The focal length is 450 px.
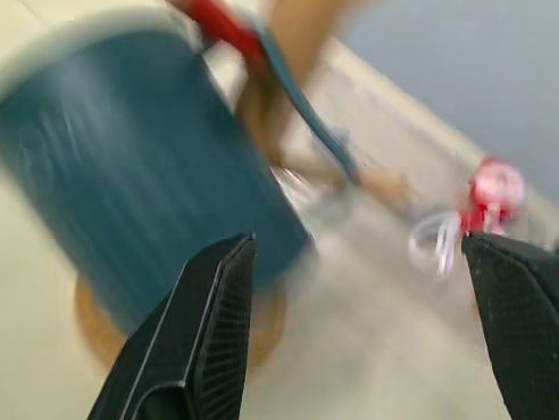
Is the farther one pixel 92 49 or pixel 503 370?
pixel 92 49

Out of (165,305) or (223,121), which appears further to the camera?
(223,121)

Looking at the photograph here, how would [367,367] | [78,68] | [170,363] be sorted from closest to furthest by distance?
[170,363] < [78,68] < [367,367]

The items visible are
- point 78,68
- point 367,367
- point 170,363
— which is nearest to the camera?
point 170,363

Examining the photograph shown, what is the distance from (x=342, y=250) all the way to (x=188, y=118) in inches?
7.81

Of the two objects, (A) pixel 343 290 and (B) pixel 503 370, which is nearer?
(B) pixel 503 370

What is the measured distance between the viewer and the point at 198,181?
0.151m

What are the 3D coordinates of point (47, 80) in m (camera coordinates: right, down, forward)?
(-0.070, -0.039, 0.139)

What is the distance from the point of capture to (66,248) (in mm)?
153

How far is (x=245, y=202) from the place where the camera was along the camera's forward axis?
6.36 inches

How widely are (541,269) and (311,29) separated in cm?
11.6

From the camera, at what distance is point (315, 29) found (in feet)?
0.513

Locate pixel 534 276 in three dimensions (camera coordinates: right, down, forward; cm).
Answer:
(4.2, 1.1, 7.1)

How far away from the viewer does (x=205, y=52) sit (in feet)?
0.535

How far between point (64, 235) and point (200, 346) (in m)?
0.106

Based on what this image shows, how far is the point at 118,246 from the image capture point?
0.477ft

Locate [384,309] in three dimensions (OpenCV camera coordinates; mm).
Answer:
(72, 68, 302)

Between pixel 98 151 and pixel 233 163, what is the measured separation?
4.4 centimetres

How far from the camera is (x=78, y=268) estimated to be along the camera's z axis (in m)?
0.155

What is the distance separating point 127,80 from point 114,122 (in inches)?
0.58

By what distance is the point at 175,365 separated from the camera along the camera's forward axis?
6.0 centimetres

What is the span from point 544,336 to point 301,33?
0.415 feet

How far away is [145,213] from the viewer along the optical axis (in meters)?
0.144
